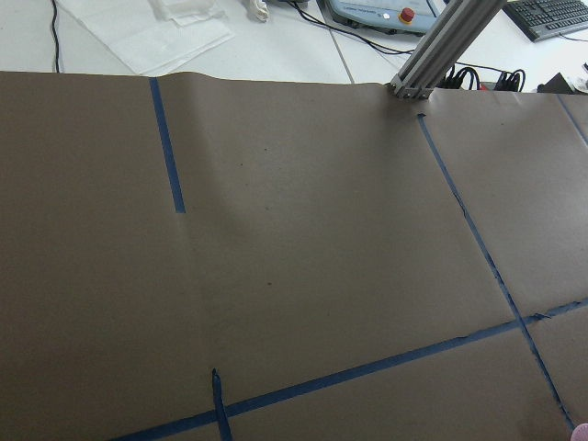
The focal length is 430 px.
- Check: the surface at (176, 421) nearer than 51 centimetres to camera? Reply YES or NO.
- YES
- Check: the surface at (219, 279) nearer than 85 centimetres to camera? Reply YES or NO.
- YES
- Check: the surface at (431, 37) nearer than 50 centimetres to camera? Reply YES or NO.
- NO
